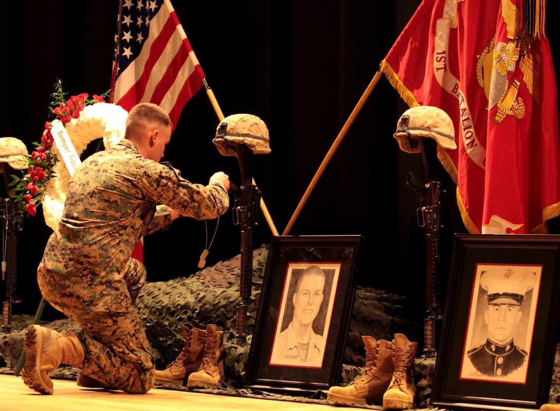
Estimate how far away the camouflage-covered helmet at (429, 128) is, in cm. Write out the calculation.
Endpoints: (393, 134), (454, 134)
Real span ≈ 23.4 cm
Span in pixels = 454 - 393 = 61 px
Focal length ≈ 1630 px
Distance from the camera = focal length · real span / span in pixels = 1630 · 23.4 / 61 = 625.3 cm
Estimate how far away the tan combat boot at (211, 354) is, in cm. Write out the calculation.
Endpoints: (215, 325), (193, 387)
Real span ≈ 27.4 cm
Span in pixels = √((215 - 193)² + (387 - 325)²) = 66 px
Distance from the camera = focal length · real span / span in pixels = 1630 · 27.4 / 66 = 676.7 cm
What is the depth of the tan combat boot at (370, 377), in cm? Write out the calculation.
Endpoints: (388, 341), (347, 405)
Real span ≈ 27.3 cm
Span in pixels = √((388 - 347)² + (405 - 341)²) = 76 px
Distance from the camera = focal length · real span / span in pixels = 1630 · 27.3 / 76 = 585.5 cm
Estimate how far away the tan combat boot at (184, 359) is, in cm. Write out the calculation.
Endpoints: (192, 325), (158, 384)
Real span ≈ 28.6 cm
Span in pixels = √((192 - 158)² + (384 - 325)²) = 68 px
Distance from the camera = focal length · real span / span in pixels = 1630 · 28.6 / 68 = 685.6 cm
